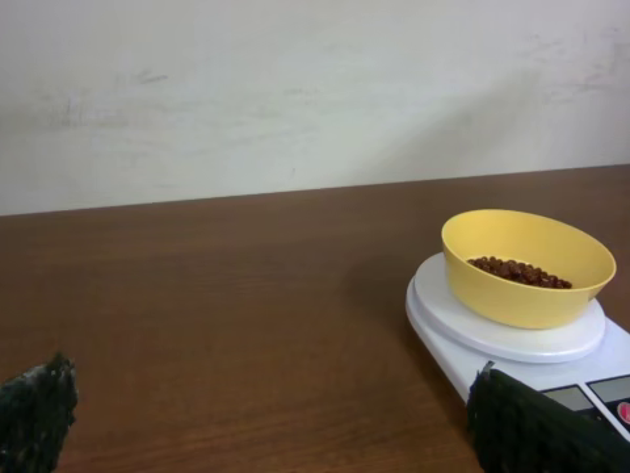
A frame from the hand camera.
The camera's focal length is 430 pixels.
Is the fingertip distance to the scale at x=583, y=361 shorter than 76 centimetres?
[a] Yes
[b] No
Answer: [a]
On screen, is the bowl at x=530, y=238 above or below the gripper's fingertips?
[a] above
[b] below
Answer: [a]
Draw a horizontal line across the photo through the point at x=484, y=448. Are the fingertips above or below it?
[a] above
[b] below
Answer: [a]
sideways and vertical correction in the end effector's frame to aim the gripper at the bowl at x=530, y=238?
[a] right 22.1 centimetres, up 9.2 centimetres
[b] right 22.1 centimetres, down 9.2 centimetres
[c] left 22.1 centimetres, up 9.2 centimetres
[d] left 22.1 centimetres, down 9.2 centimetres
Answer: [b]
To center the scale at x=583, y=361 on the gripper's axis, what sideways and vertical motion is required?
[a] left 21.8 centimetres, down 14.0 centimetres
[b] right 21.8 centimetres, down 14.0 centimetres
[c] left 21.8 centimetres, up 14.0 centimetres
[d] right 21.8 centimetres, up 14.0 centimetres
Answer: [b]
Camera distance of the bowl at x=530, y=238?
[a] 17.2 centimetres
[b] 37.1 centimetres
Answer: [b]
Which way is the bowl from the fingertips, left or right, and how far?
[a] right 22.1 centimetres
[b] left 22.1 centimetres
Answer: [a]
